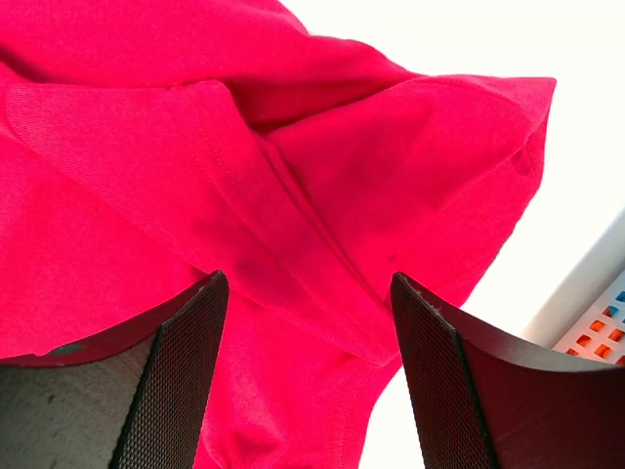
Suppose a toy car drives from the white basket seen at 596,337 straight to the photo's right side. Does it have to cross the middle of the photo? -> no
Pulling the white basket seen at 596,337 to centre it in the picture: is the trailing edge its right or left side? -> right
